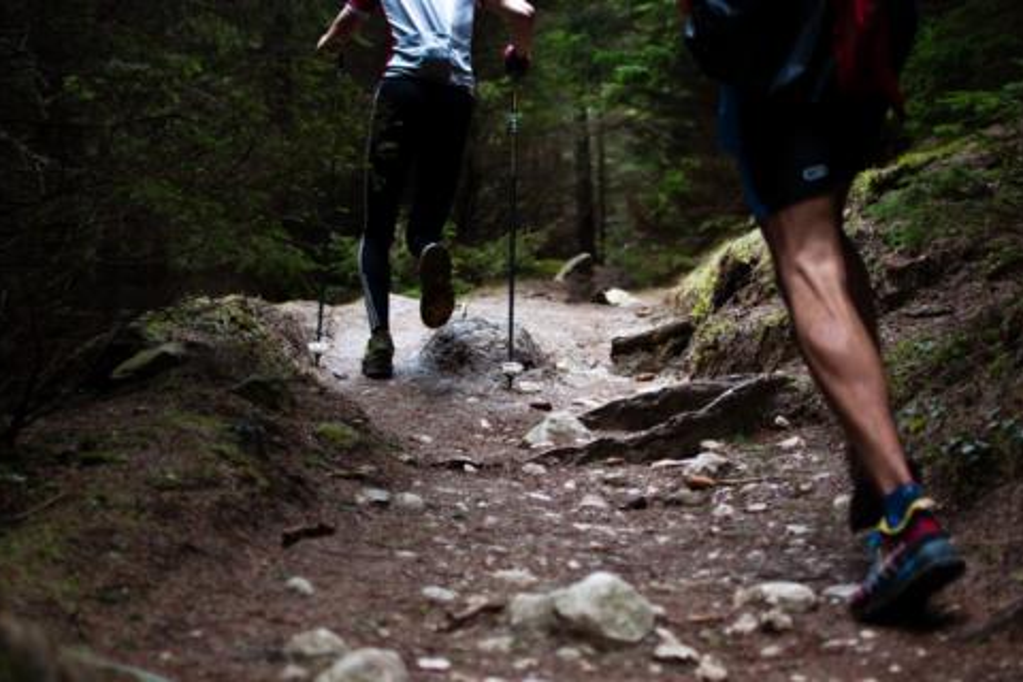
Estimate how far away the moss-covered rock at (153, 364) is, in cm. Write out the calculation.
Edge pixels: (109, 375), (189, 348)
True size ≈ 34.2 cm
Apparent size = √((189 - 109)² + (375 - 348)²) = 84 px
Focal length ≈ 1020 px
Depth = focal length · true size / apparent size = 1020 · 34.2 / 84 = 415.3 cm
